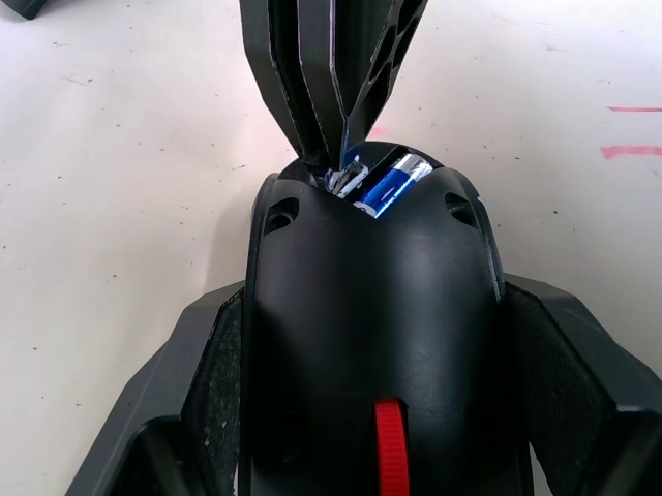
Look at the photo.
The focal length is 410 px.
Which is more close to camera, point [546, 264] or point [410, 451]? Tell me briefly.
Point [410, 451] is nearer.
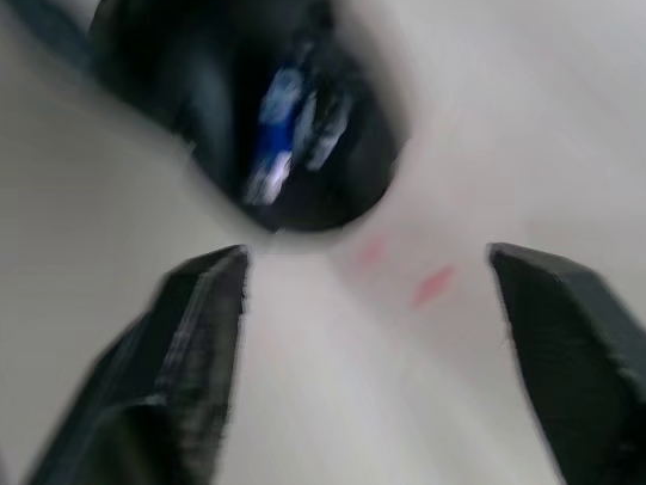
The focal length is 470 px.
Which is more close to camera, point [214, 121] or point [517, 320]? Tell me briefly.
Point [517, 320] is nearer.
